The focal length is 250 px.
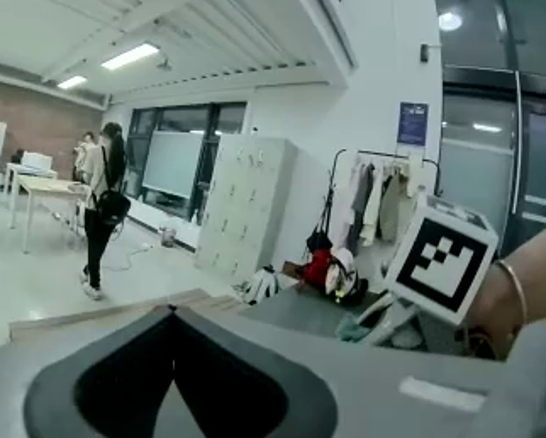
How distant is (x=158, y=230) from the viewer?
414.6cm

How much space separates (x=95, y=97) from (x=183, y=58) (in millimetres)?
2925

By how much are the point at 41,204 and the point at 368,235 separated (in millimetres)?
5431

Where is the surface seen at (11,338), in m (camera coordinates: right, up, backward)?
(-1.379, -0.772, -0.902)

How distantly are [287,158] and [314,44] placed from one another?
1.287m

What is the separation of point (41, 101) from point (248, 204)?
4963 mm

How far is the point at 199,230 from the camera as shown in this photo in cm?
409.5

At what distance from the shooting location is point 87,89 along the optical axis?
13.420 ft

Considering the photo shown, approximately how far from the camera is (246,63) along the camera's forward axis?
3249 mm

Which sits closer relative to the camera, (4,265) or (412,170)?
(4,265)

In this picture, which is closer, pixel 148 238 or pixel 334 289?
pixel 334 289

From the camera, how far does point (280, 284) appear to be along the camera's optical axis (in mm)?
3089

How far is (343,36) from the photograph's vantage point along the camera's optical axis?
7.870 ft

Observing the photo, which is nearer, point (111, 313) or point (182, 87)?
point (111, 313)

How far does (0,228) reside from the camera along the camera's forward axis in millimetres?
2082

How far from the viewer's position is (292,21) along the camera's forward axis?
1.842 m

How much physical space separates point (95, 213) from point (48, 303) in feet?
2.757

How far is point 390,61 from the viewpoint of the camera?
2.808 m

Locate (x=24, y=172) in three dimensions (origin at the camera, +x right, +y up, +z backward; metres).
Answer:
(-3.935, 0.673, -2.792)

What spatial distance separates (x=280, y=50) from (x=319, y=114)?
0.927 metres

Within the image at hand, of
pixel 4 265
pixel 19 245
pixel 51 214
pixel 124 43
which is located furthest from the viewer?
pixel 51 214

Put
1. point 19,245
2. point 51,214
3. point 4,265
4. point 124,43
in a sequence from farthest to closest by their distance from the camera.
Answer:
point 51,214
point 124,43
point 19,245
point 4,265

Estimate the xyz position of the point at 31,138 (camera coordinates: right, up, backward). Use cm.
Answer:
(-487.5, 161.5, -352.8)
